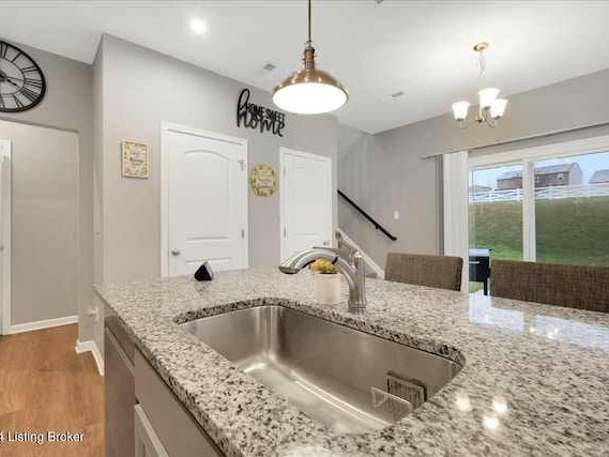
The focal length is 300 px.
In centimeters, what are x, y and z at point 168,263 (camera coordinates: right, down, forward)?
(-116, 30, 258)

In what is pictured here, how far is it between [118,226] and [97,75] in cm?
124

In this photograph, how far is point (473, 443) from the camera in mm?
371

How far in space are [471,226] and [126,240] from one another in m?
3.83

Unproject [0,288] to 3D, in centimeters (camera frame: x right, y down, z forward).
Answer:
(-318, 63, 317)

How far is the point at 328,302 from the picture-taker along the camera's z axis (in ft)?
3.44

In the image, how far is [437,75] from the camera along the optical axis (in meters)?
2.95

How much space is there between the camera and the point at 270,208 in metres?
3.27

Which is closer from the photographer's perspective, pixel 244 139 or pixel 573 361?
pixel 573 361

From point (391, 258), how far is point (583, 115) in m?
2.88

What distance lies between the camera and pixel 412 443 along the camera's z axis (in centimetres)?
37

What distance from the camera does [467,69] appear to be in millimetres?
2824

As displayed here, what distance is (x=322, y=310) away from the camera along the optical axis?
99 centimetres

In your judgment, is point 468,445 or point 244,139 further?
point 244,139

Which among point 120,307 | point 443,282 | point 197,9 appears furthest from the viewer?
point 197,9

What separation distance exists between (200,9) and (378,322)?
91.7 inches

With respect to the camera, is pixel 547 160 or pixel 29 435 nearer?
pixel 29 435

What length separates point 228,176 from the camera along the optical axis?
9.66 ft

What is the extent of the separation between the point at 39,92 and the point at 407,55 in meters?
3.03

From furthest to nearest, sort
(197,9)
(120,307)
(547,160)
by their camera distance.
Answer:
(547,160) > (197,9) > (120,307)

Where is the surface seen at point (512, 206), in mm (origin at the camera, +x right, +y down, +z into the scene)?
(2466, -266, 3565)

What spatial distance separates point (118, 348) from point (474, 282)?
4.10 m

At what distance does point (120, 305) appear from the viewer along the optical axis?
1.02 m
